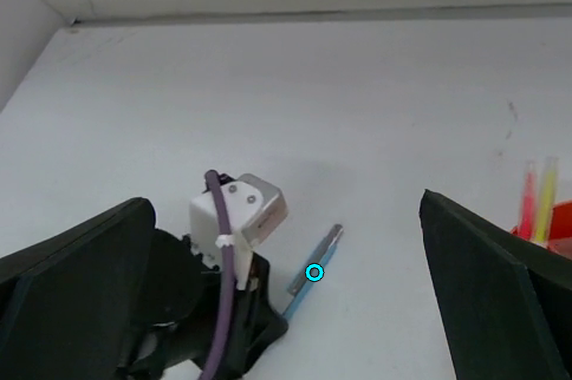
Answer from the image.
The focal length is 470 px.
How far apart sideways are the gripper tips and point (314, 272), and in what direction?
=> right: 1.8 cm
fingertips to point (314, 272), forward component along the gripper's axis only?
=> 11.2 cm
